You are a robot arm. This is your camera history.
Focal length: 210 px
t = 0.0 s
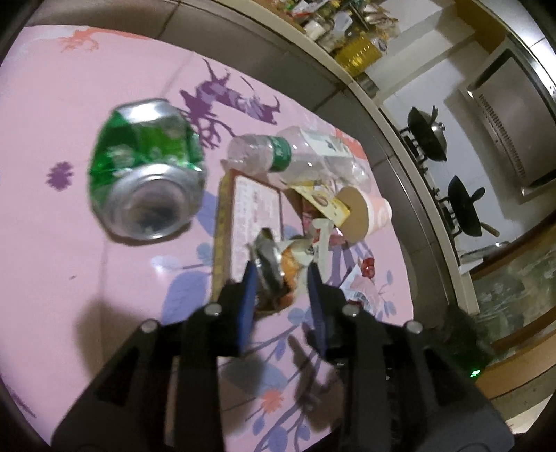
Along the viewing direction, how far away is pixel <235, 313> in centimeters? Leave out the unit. 7.7
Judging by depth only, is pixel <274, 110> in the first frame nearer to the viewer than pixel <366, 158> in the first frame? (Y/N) Y
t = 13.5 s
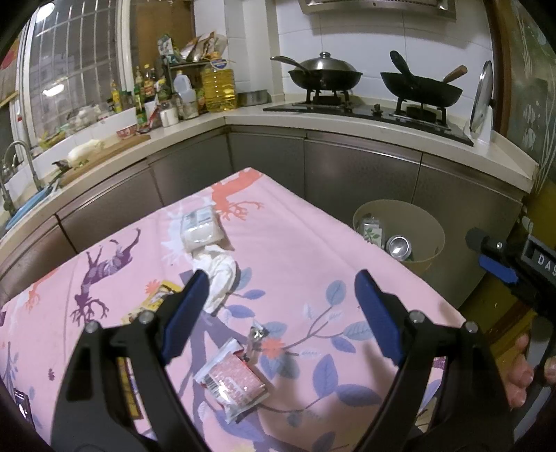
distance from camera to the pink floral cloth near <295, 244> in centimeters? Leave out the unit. 34.1
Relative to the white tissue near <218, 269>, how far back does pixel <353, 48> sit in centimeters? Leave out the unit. 48.5
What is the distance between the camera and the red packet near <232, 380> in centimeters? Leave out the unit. 15.8
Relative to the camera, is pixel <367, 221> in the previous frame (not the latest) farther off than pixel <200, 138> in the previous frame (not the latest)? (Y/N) Y
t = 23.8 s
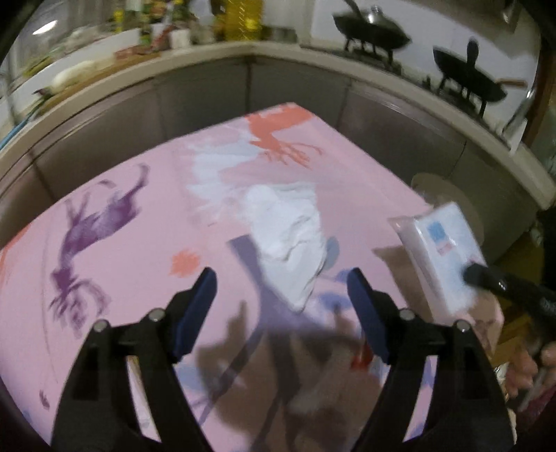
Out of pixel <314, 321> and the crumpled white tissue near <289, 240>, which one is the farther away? crumpled white tissue near <289, 240>
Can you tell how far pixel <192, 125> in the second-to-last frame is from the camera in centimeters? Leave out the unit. 70.7
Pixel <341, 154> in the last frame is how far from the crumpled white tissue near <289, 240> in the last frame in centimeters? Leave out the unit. 18.7
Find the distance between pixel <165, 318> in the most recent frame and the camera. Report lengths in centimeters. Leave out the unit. 7.0
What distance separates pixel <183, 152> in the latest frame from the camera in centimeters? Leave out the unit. 29.7
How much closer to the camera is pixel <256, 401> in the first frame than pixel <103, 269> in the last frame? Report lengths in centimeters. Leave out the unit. 3.4
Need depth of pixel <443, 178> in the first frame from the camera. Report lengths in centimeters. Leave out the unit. 97.9
